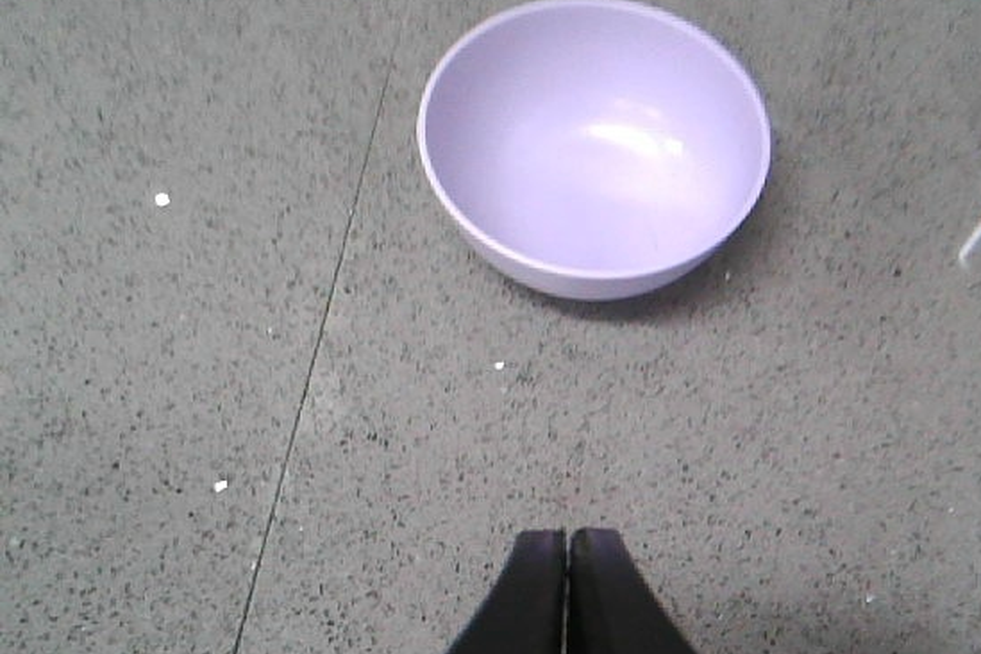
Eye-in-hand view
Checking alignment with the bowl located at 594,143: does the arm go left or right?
Right.

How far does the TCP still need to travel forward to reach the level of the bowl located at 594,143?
About 0.297 m.

